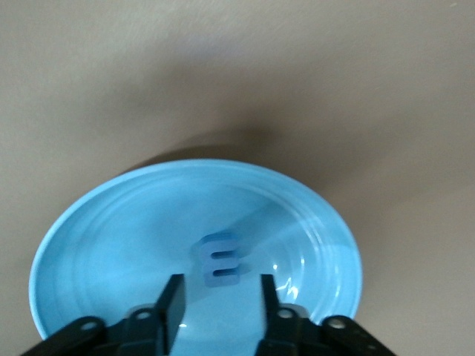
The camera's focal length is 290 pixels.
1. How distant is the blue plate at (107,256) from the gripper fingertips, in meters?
About 0.07 m straight-line.
